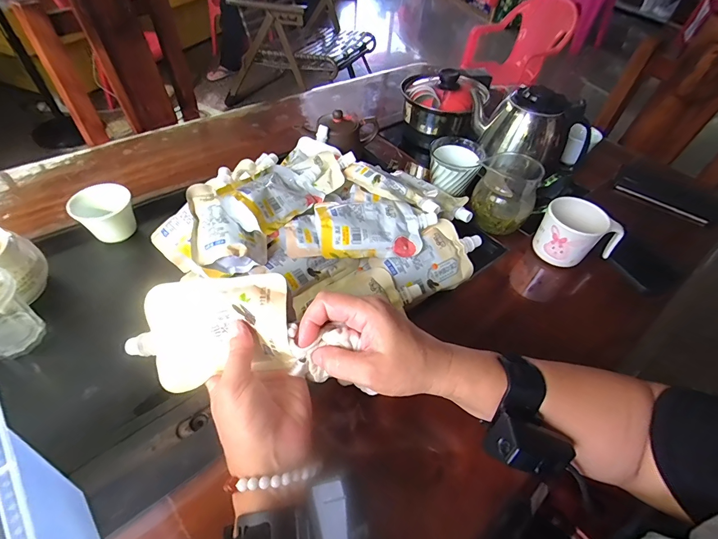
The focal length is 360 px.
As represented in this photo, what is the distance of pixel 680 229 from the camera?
603 millimetres

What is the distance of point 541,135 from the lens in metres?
0.596

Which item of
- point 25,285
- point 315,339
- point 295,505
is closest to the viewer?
point 295,505

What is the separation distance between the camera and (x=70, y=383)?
1.222 feet

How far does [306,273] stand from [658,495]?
0.385 meters

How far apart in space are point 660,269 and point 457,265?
0.293 m

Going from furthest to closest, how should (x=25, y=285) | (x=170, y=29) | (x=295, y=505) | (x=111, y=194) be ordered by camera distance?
(x=170, y=29) → (x=111, y=194) → (x=25, y=285) → (x=295, y=505)

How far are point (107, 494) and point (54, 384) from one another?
0.473 ft

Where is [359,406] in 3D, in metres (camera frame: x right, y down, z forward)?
(0.001, 0.128, 0.331)

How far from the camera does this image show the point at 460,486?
12.21 inches

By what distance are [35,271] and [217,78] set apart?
95.63 inches

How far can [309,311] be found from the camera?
11.54 inches

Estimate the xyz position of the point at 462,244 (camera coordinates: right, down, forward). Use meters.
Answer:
(0.137, -0.033, 0.471)

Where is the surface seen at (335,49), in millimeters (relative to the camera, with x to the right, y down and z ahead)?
(-131, -1241, 2007)

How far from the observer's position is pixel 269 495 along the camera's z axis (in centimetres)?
24.2

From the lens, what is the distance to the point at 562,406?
302 millimetres

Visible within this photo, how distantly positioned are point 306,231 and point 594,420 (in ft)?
1.135

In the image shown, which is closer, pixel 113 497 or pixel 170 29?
pixel 113 497

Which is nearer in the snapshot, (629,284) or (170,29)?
(629,284)

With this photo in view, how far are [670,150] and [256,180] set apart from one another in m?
1.325

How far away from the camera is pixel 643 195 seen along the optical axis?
0.613m

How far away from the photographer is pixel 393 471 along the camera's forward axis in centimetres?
31.6

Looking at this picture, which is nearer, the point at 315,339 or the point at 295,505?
the point at 295,505
